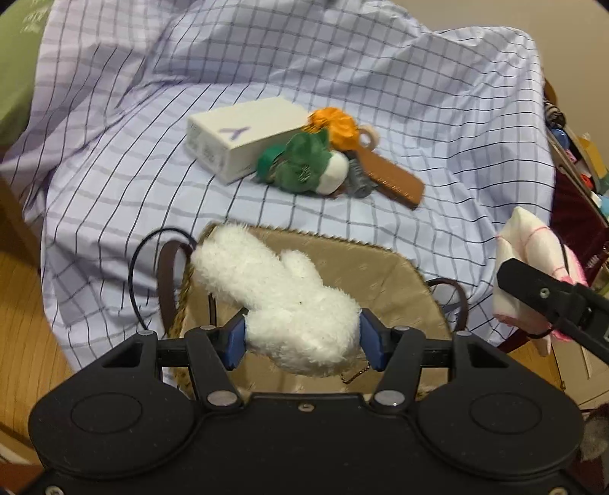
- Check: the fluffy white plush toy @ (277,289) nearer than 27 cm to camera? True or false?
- True.
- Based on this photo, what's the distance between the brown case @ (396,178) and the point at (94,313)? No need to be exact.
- Roughly 48 cm.
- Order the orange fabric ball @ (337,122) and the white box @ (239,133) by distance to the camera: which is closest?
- The white box.
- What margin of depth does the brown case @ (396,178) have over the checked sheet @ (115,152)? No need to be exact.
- Roughly 11 cm.
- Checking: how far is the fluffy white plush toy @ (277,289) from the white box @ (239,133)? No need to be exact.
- Roughly 24 cm.
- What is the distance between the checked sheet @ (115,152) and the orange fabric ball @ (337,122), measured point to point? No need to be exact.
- Roughly 31 cm.
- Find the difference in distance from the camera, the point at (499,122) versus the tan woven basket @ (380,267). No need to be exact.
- Roughly 9 cm.
